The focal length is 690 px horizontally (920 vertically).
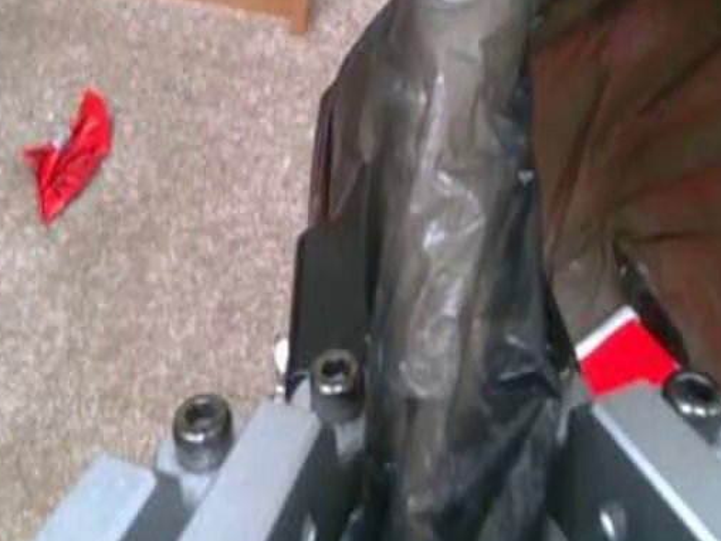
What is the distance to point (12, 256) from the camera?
455 mm

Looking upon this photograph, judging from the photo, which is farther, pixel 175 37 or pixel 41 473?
pixel 175 37

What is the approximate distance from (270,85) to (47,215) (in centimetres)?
17.8

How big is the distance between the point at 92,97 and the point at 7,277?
4.55 inches

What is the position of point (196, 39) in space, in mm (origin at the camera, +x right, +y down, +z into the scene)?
(-133, -141, 555)

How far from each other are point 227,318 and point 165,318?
0.04 metres

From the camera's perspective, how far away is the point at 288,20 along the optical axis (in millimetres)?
576

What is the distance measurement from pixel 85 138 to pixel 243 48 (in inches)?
5.44

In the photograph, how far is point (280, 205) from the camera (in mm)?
490

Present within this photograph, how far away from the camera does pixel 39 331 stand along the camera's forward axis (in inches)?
17.11

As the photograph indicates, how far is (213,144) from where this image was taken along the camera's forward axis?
51.3 cm

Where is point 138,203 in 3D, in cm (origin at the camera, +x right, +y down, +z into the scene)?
(-15.6, -3.5, 48.4)

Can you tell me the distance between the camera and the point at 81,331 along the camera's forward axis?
438 millimetres

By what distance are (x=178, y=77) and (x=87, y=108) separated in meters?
0.07

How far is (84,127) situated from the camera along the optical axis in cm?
49.0

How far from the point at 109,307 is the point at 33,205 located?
0.283 feet

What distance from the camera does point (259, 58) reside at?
0.55 metres

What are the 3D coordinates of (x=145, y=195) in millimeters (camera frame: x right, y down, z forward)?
(-152, -40, 487)

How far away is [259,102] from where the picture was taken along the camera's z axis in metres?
0.53
